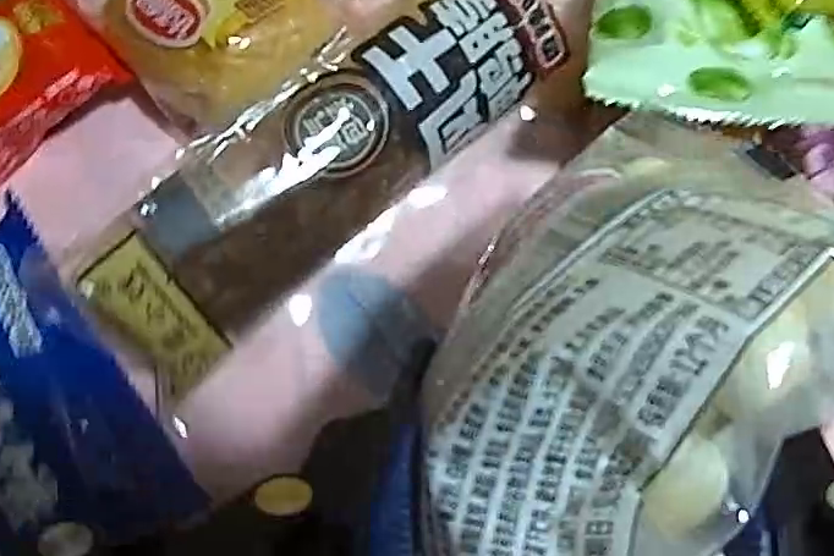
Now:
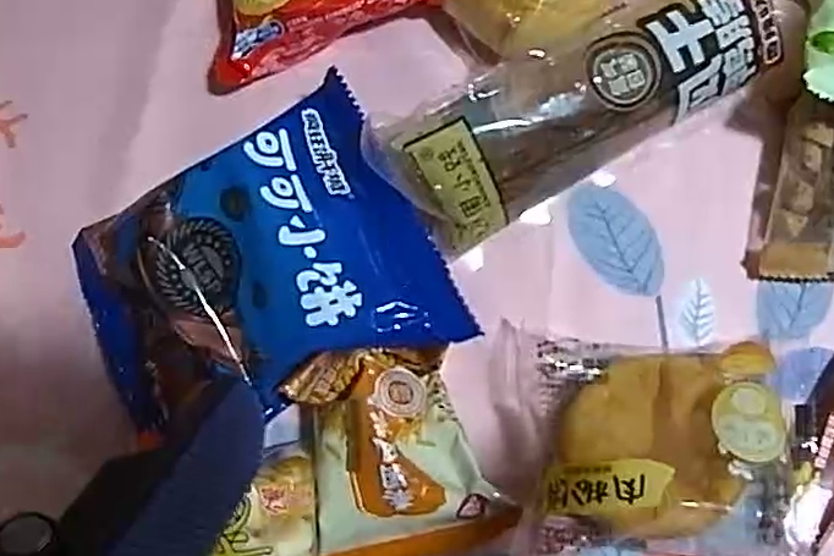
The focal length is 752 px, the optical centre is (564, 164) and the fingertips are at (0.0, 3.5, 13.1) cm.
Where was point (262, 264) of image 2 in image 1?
out of view
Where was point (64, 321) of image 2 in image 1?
out of view
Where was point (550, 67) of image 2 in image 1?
[243, 140]
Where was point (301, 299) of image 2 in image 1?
out of view
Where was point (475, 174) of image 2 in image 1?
[166, 299]
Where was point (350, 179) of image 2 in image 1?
[40, 327]
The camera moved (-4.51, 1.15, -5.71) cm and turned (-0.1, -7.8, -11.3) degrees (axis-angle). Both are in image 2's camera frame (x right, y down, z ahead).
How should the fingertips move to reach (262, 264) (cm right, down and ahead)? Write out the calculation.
In image 1: out of view, so can't triangulate
Depth ≈ 18.9 cm
Right of the camera ≈ -8.1 cm
Down from the camera ≈ 2.7 cm
From the fingertips = (right, down, depth) - fingertips = (-8.1, 2.7, 18.9) - (0.0, 3.5, 13.1) = (-8.1, -0.8, 5.8) cm
Between the fingers? no
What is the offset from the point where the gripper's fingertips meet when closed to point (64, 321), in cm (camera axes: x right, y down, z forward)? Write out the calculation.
In image 1: out of view, so can't triangulate
Depth ≈ 20.2 cm
Right of the camera ≈ -16.4 cm
Down from the camera ≈ 5.1 cm
From the fingertips = (right, down, depth) - fingertips = (-16.4, 5.1, 20.2) - (0.0, 3.5, 13.1) = (-16.4, 1.6, 7.1) cm
Between the fingers? no
